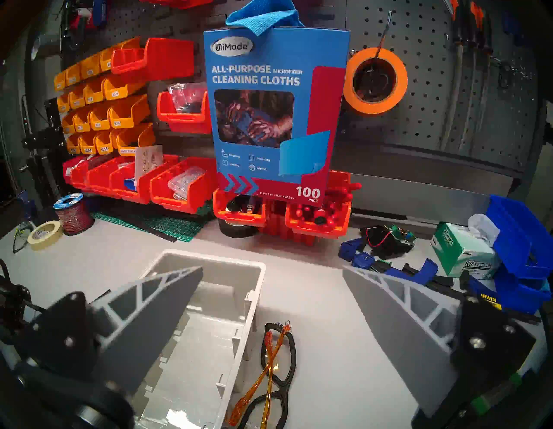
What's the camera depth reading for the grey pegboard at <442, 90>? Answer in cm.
33.2
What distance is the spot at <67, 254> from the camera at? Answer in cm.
43.6
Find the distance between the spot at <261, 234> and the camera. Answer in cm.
51.9
